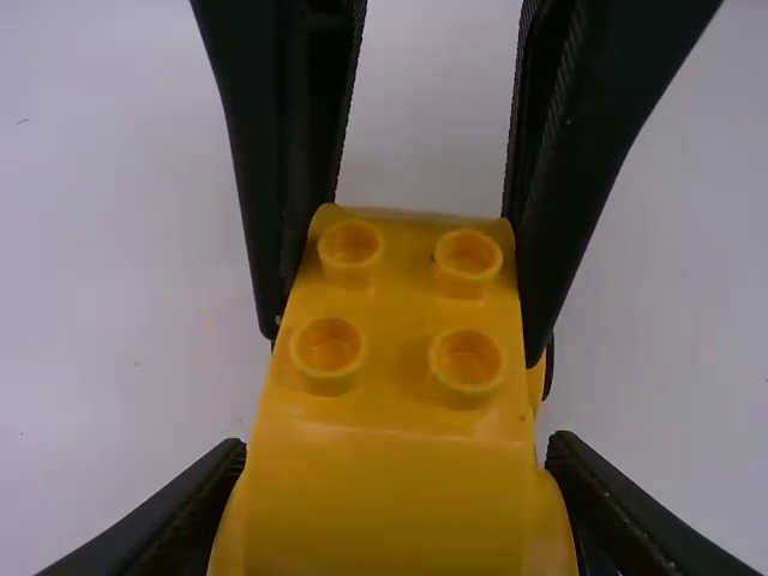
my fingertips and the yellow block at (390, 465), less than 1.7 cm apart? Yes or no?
No
